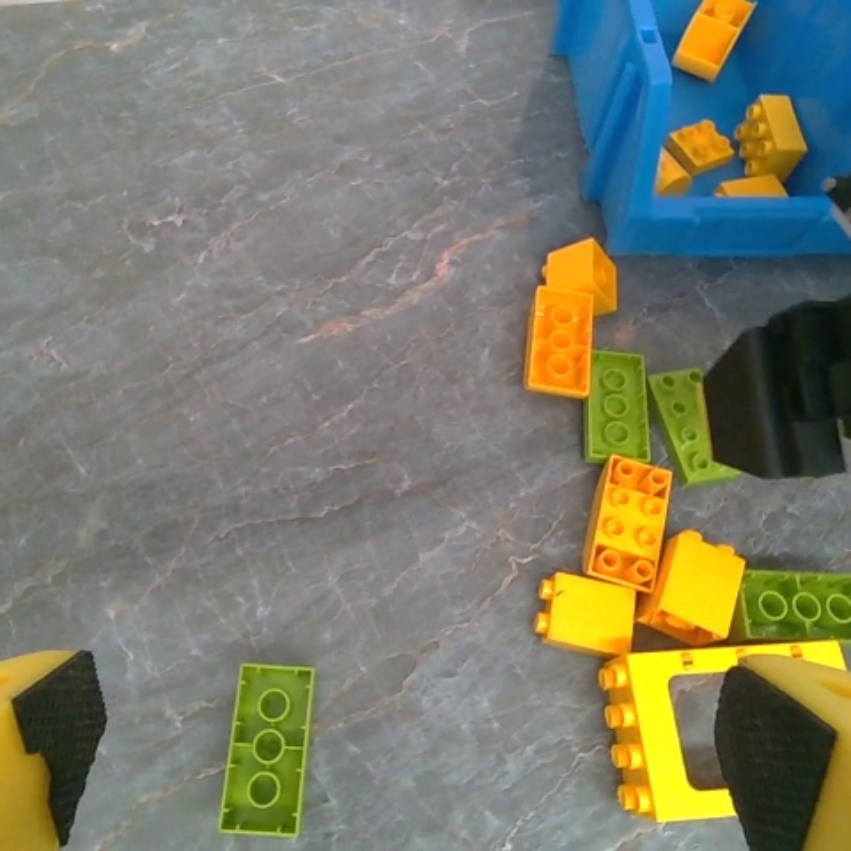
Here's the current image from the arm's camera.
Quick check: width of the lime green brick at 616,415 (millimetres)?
33 millimeters.

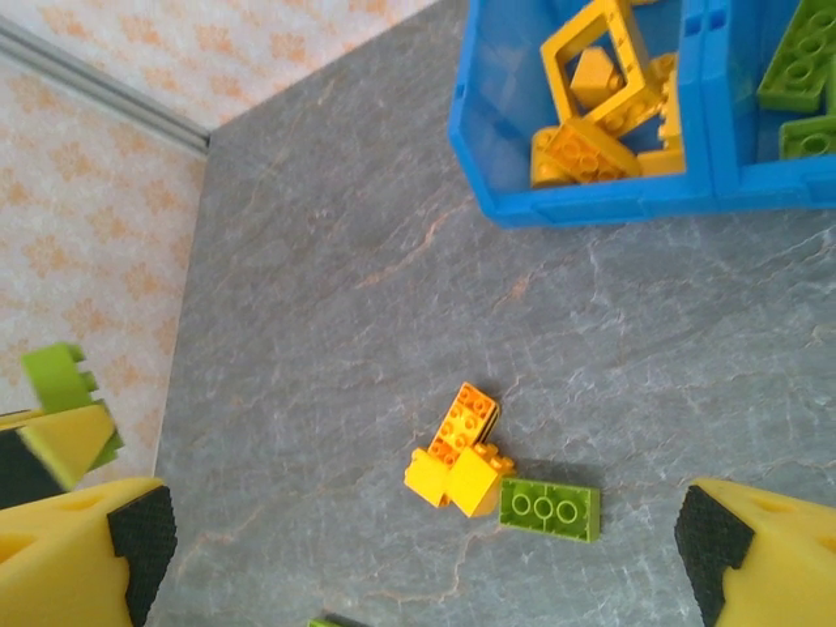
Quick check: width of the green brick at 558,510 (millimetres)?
33 millimeters.

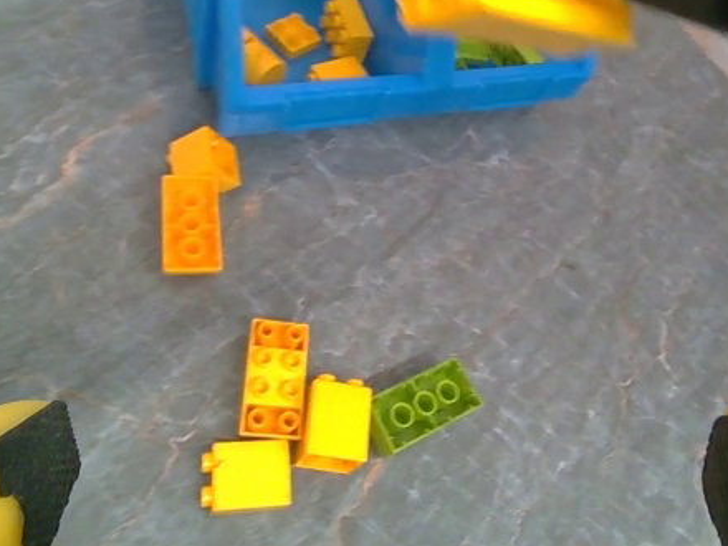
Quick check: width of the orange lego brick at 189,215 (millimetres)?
32 millimeters.

